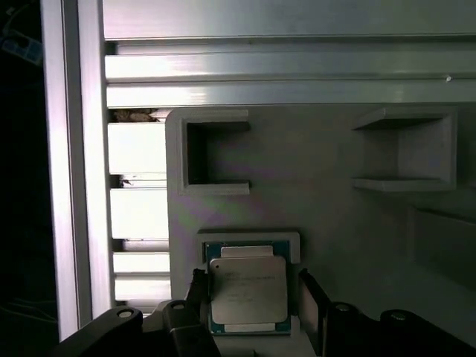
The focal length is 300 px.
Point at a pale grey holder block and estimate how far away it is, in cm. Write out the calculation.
Location: (419, 134)
Edge pixels: (404, 107), (404, 191)
Apparent span = 191 - 107 = 84 px
True span ≈ 3.8 cm
Distance from the camera = focal length · true span / apparent span = 300 · 3.8 / 84 = 13.6 cm
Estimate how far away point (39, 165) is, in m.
1.018
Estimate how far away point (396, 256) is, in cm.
17.3
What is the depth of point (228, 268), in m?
0.160
